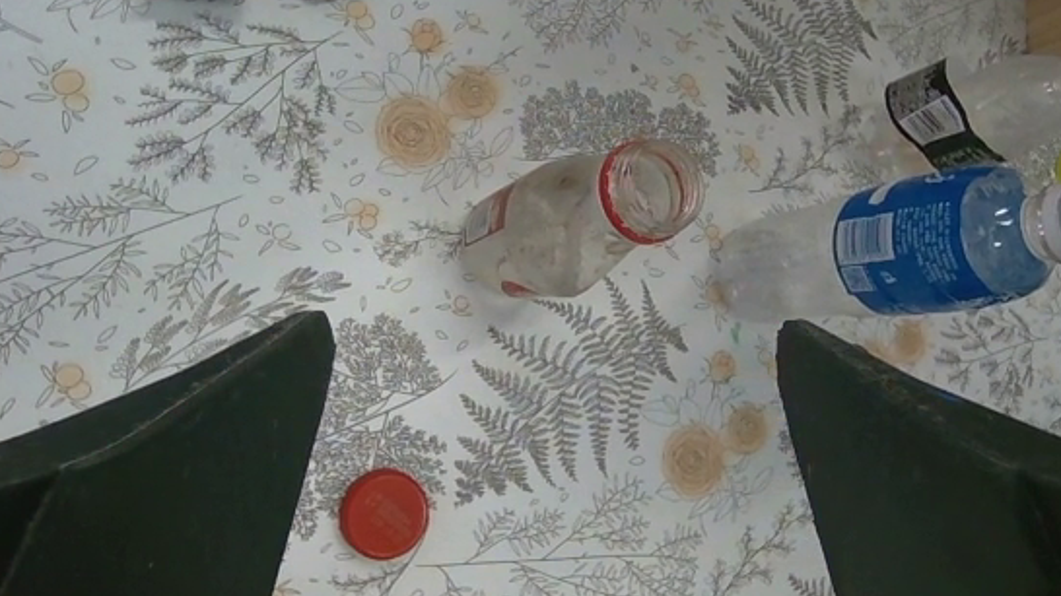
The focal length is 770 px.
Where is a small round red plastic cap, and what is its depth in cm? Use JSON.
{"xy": [385, 511], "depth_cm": 34.8}
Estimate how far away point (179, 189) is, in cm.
35.1
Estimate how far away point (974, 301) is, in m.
0.326
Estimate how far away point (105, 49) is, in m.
0.349
